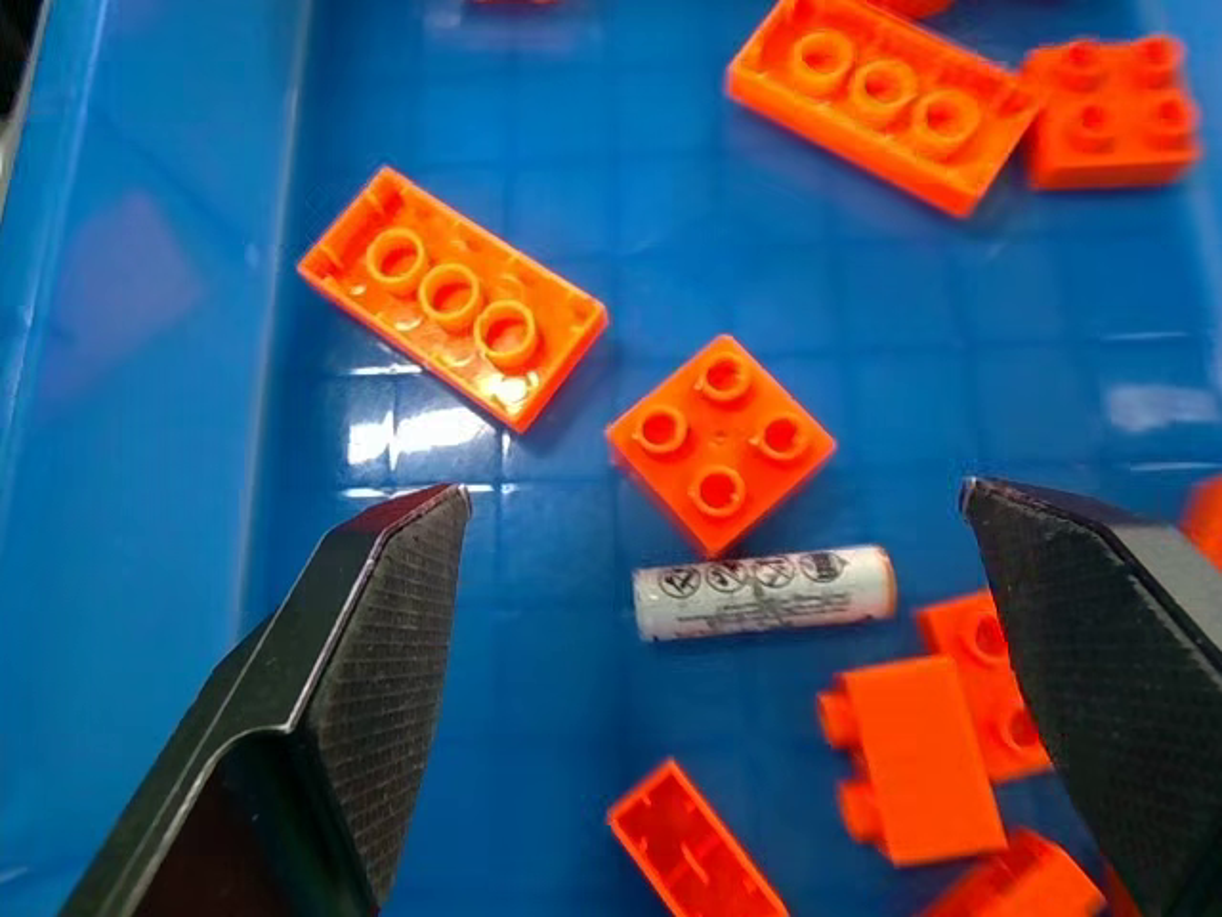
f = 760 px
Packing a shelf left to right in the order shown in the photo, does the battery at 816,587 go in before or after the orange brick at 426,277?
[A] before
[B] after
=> B
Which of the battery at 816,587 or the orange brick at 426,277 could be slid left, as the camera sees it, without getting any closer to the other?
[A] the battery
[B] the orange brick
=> B
